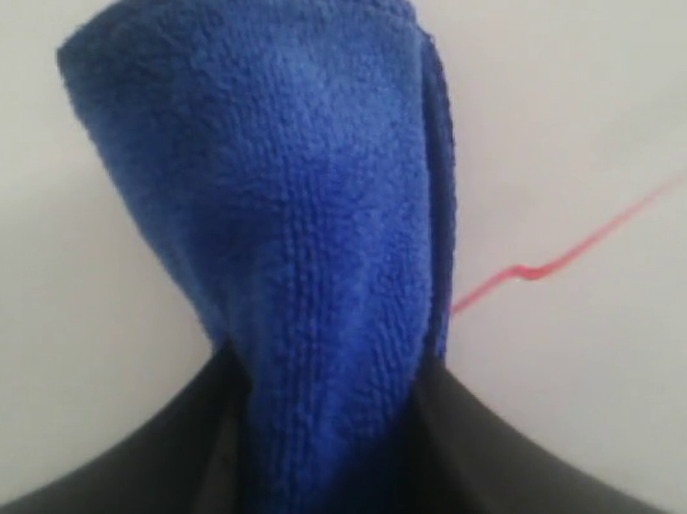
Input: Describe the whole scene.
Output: A blue, towel-like cloth is held between the dark, blurry fingers of a gripper. Behind it is a whitish surface with a wobbly red line running off to the right.
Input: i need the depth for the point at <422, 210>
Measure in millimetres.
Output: 105mm
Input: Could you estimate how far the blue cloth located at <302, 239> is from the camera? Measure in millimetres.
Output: 89mm
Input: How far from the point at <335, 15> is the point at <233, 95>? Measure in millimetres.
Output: 20mm
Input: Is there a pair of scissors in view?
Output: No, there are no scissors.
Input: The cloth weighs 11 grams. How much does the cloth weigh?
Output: 11 grams.
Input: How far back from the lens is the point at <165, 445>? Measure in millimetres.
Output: 77mm
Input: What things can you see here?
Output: A blue cloth, a red line on a white surface, and the dark fingers of a gripper.
